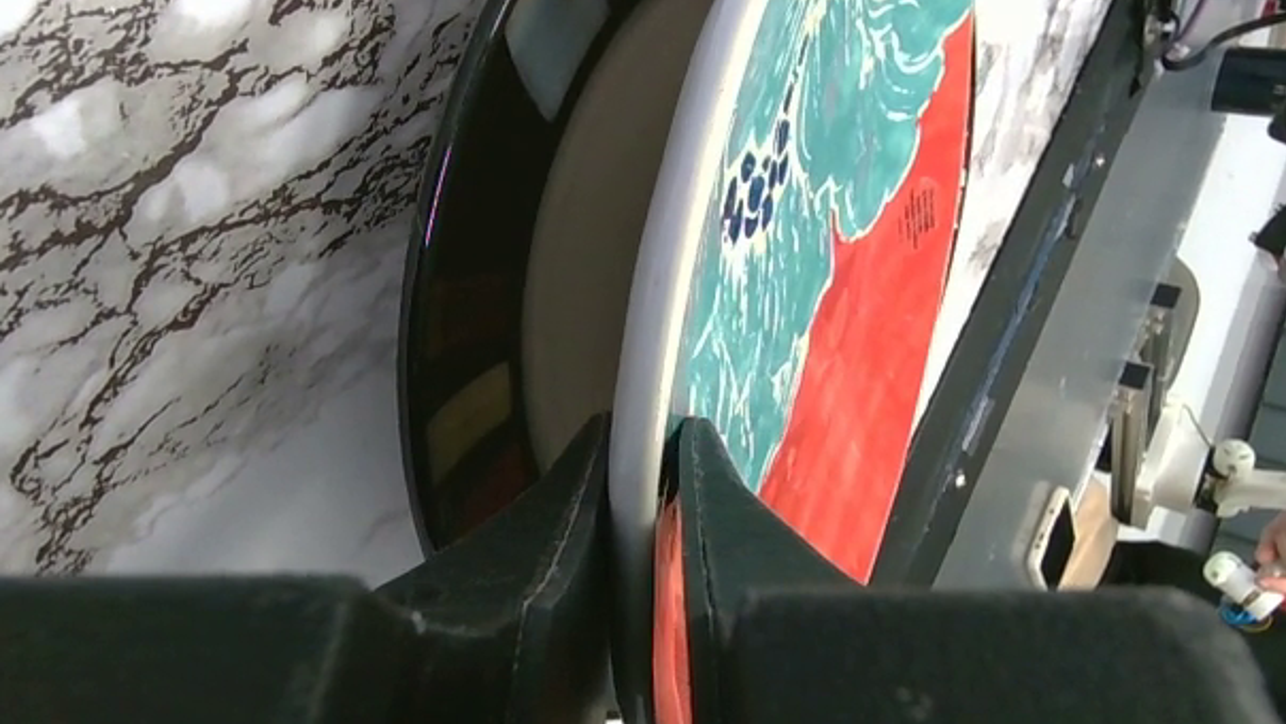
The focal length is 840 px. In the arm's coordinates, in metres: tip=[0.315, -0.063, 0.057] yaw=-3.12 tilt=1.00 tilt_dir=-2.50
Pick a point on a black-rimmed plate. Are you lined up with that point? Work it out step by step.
Black-rimmed plate: at (558, 269)
Going straight down, the gripper lands at: (558, 401)
Offset right in the image ≈ 0.001 m
Offset up in the image ≈ 0.027 m
Image right, in the arm's axes = (cos(yaw), sin(yaw)) = (cos(-3.12), sin(-3.12)) = (-1.000, -0.022)
Image up, in the arm's axes = (-sin(yaw), cos(yaw)) = (0.022, -1.000)
Move = offset right × image right + offset up × image up = 0.001 × (-1.000, -0.022) + 0.027 × (0.022, -1.000) = (0.000, -0.027) m
Goal = tip + move = (0.315, -0.063) + (0.000, -0.027) = (0.315, -0.090) m
Length of the move = √(0.000² + (-0.027)²) = 0.027 m
Lined up (within 0.02 m)? 0.027 ≥ 0.02, so no
